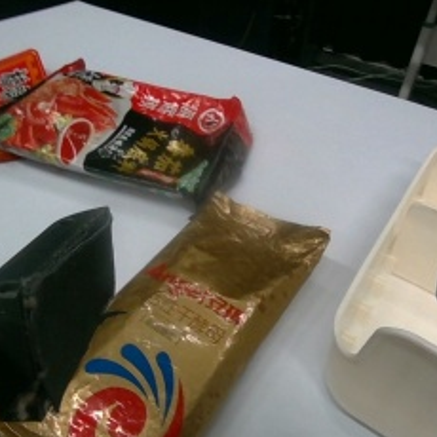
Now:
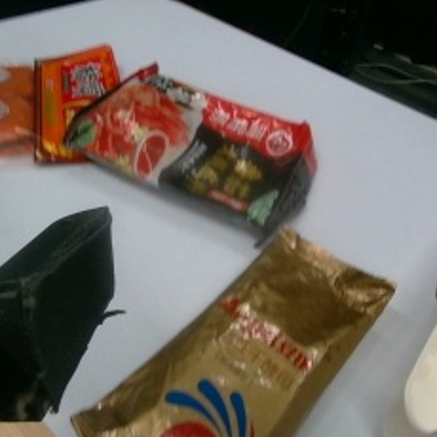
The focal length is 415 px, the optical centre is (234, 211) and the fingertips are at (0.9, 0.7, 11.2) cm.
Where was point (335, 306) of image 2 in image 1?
[271, 261]
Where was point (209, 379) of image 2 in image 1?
[134, 342]
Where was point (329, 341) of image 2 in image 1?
[262, 291]
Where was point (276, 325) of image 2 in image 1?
[205, 283]
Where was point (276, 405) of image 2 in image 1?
[206, 360]
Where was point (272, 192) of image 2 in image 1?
[202, 163]
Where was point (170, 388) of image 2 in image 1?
[90, 357]
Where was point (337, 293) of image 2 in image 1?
[273, 249]
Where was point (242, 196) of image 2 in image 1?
[174, 172]
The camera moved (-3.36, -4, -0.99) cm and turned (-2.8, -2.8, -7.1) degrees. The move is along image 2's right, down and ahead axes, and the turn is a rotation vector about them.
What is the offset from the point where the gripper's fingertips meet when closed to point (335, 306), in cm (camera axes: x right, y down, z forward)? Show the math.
In image 1: (271, 261)
Lens distortion: small
Corrected for the turn = (271, 261) rotated by (2.8, 2.8, 7.1) degrees = (286, 246)
Parallax in y = 246 − 306 = -60 px
Pixels from centre = 246 − 211 = 35 px
Depth = (focal length × move down − pixels from centre × move ahead) ÷ parallax = (415 × (-4) − 35 × (-0.99)) ÷ (-60) = (-1660 − (-34.65)) ÷ (-60) = -1625.35 ÷ (-60) = 27.1 cm
Right of the camera = (x − centre x) × depth ÷ focal length = (335 − 234) × 27.1 ÷ 415 = 6.6 cm
Down from the camera = (y − centre y) × depth ÷ focal length = (306 − 211) × 27.1 ÷ 415 = 6.2 cm
Offset = (right, down, depth) − fingertips = (6.6, 6.2, 27.1) − (0.9, 0.7, 11.2) = (5.7, 5.5, 15.9) cm
Between the fingers? no
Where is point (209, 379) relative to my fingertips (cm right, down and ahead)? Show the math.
In image 1: (134, 342)
Lens distortion: small
Corrected for the turn = (134, 342) rotated by (2.8, 2.8, 7.1) degrees = (143, 307)
Parallax in y = 307 − 379 = -72 px
Pixels from centre = 307 − 211 = 96 px
Depth = (focal length × move down − pixels from centre × move ahead) ÷ parallax = (415 × (-4) − 96 × (-0.99)) ÷ (-72) = (-1660 − (-95.04)) ÷ (-72) = -1564.96 ÷ (-72) = 21.7 cm
Right of the camera = (x − centre x) × depth ÷ focal length = (209 − 234) × 21.7 ÷ 415 = -1.3 cm
Down from the camera = (y − centre y) × depth ÷ focal length = (379 − 211) × 21.7 ÷ 415 = 8.8 cm
Offset = (right, down, depth) − fingertips = (-1.3, 8.8, 21.7) − (0.9, 0.7, 11.2) = (-2.2, 8.1, 10.5) cm
Between the fingers? no
